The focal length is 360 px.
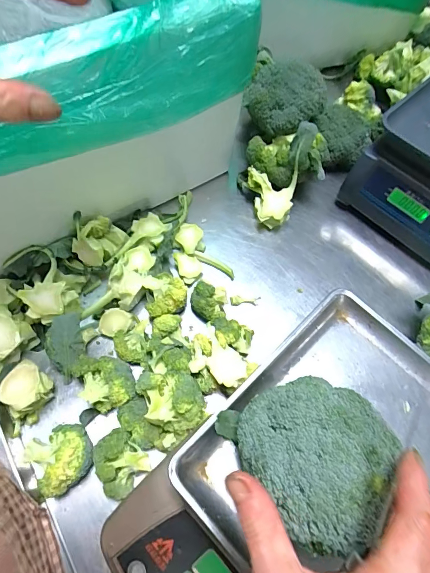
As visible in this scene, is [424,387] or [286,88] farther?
[286,88]

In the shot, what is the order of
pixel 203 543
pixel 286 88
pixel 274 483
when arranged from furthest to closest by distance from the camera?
pixel 286 88
pixel 203 543
pixel 274 483

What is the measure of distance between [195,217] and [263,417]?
35.2cm

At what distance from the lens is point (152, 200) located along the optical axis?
0.540 meters

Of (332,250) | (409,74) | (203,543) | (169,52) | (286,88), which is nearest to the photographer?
(203,543)

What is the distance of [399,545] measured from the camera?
0.578 feet

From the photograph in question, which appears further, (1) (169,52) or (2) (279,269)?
(2) (279,269)

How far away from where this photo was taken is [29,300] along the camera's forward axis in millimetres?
425

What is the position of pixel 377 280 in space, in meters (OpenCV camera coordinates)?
(0.235, -0.009, 0.524)

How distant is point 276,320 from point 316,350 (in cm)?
14.4

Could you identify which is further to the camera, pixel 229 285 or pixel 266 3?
pixel 266 3

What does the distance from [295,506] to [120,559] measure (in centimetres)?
20.2

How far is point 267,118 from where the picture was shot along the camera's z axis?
0.525 meters

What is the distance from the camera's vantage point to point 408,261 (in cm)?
54.3

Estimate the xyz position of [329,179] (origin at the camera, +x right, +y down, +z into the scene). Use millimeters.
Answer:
(193, -181, 606)

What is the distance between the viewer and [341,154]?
587 millimetres

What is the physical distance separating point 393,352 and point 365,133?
0.384 meters

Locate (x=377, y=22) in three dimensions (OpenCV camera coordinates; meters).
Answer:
(0.300, -0.489, 0.663)

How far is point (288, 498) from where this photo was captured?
0.231m

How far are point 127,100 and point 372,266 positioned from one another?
40.8 cm

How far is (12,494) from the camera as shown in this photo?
310 millimetres

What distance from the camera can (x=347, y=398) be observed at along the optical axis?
0.879 feet

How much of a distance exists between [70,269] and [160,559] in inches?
13.05
